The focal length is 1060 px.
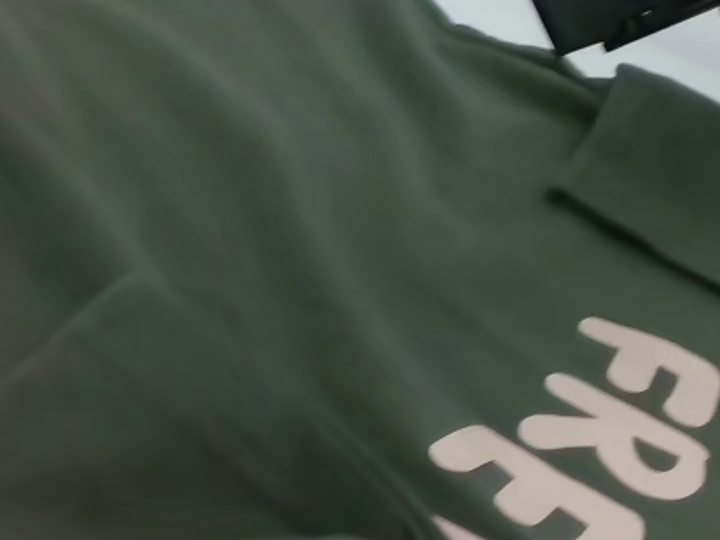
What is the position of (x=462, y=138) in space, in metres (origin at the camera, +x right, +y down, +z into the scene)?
(0.041, -0.053, 0.423)

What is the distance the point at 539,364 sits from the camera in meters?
0.316

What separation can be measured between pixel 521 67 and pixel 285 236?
186 mm

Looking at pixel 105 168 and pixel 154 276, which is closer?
pixel 154 276

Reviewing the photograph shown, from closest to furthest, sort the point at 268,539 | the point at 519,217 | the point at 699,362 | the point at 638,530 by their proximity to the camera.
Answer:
the point at 268,539
the point at 638,530
the point at 699,362
the point at 519,217

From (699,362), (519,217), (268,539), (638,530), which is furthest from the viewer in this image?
(519,217)

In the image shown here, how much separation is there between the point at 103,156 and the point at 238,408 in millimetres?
160

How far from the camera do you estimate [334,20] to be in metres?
0.501

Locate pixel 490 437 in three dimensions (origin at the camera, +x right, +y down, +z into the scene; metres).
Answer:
(0.035, 0.045, 0.285)

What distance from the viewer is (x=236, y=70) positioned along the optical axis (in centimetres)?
43.6

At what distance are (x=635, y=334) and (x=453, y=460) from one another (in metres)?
0.097

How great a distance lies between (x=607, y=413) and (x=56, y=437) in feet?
0.521

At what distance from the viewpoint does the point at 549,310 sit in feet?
1.116

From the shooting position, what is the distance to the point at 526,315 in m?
0.336

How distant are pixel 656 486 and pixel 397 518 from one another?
9.1 centimetres

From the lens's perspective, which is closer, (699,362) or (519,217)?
(699,362)

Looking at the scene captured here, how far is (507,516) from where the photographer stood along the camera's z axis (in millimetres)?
258

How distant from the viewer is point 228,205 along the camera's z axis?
353mm

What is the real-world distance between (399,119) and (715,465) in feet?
0.644

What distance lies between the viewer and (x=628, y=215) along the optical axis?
1.275 feet

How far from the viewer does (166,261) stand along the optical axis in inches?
12.59

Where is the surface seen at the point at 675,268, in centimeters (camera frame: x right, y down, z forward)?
(11.3, -0.1, 37.5)

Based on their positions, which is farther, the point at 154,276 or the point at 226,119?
the point at 226,119
